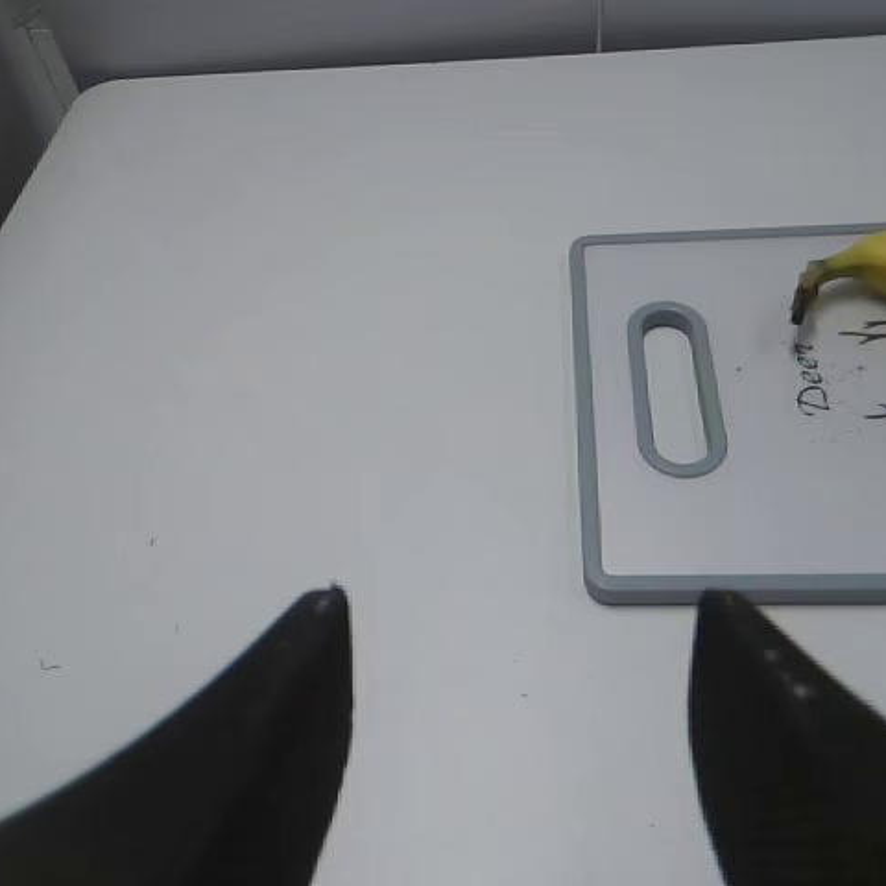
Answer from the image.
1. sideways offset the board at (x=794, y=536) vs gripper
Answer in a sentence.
Seen from the wrist camera, the board is offset from the fingertips by 4.7 inches to the right.
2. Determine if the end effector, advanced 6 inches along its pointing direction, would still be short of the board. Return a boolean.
true
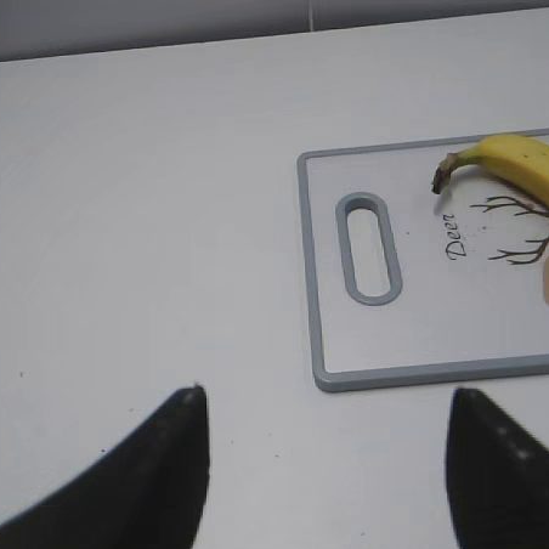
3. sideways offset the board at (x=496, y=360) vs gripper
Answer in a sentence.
Seen from the wrist camera, the board at (x=496, y=360) is offset from the fingertips by 4.3 inches to the right.
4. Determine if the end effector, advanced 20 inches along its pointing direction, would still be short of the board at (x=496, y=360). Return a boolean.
false
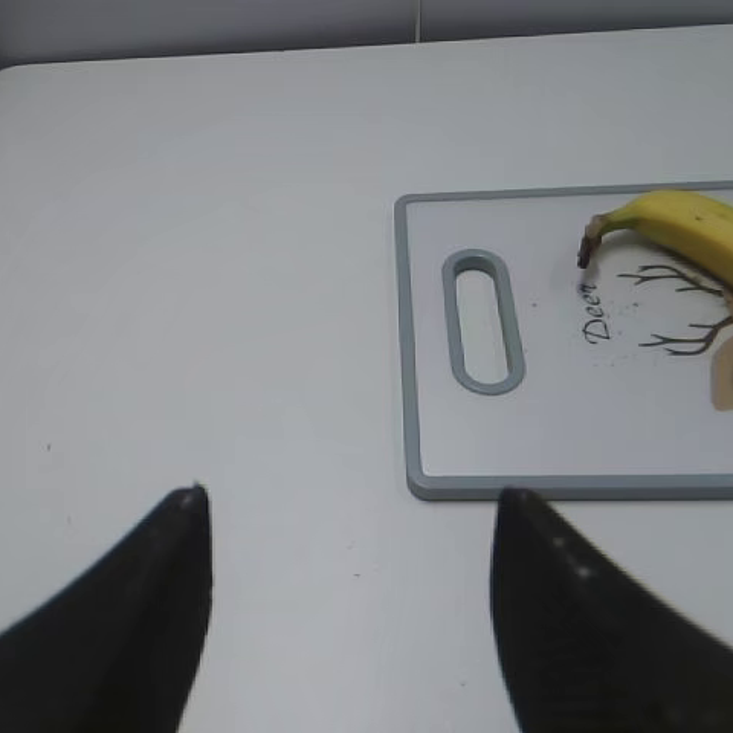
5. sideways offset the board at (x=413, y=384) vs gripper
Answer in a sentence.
Seen from the wrist camera, the board at (x=413, y=384) is offset from the fingertips by 1.5 inches to the right.
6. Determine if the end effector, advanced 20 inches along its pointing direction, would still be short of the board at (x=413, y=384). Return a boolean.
false
